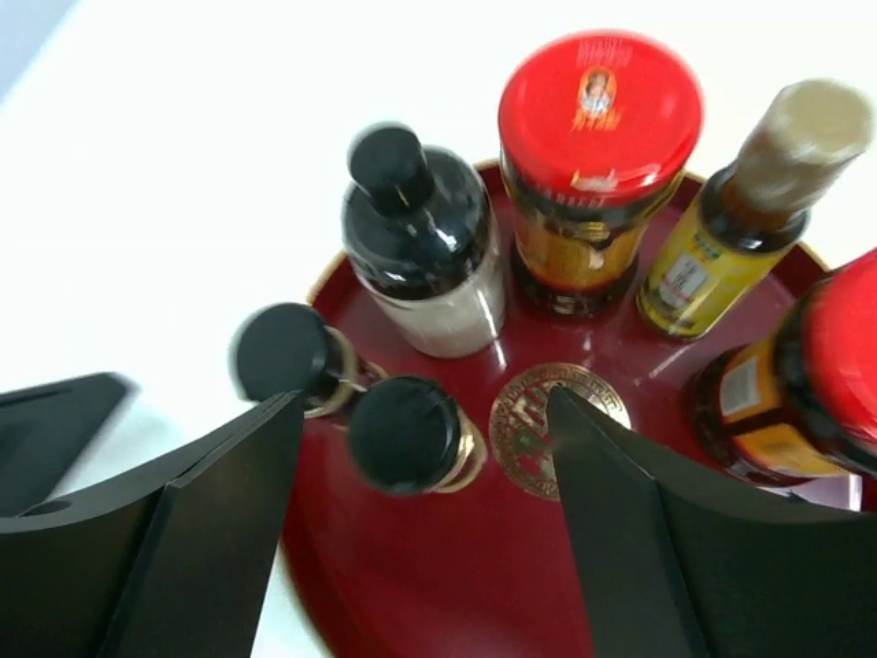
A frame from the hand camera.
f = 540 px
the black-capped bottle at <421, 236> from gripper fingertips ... 70 millimetres
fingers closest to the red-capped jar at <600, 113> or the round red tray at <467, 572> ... the red-capped jar
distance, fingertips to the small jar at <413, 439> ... 36 millimetres
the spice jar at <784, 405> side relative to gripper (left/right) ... right
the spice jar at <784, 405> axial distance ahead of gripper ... 10 millimetres
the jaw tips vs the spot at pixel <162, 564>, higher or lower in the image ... higher
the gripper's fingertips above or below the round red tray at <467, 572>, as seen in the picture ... above
